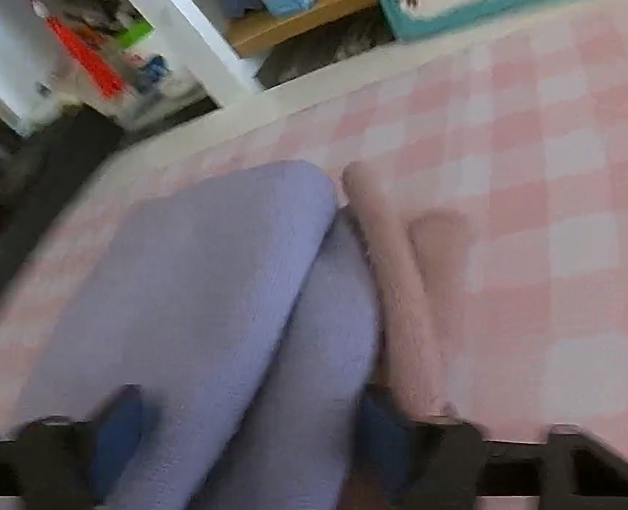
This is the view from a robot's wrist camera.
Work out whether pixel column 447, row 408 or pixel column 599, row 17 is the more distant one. pixel column 599, row 17
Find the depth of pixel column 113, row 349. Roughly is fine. 17 cm
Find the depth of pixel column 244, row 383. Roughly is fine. 14 cm
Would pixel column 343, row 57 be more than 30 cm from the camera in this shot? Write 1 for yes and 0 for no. 1
